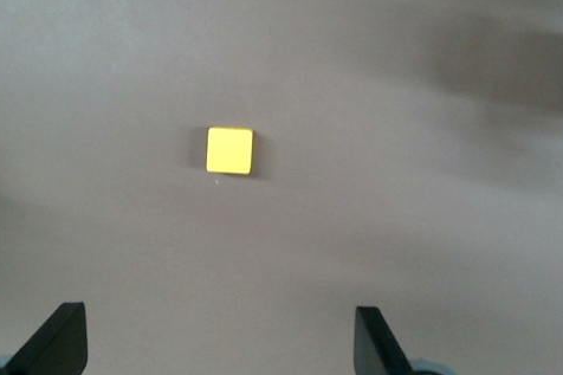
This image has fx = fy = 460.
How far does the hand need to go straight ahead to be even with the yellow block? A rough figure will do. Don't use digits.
Fourteen inches

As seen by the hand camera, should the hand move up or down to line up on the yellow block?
Up

